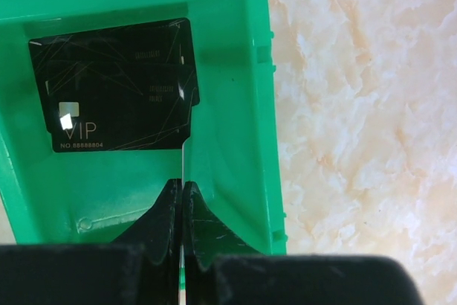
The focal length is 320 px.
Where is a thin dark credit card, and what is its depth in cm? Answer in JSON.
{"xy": [117, 105], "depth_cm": 19.1}
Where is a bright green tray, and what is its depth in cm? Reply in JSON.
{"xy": [76, 196], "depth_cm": 20.8}
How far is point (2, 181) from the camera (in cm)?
12.1
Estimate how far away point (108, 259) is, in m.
0.03
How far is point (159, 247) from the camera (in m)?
0.08
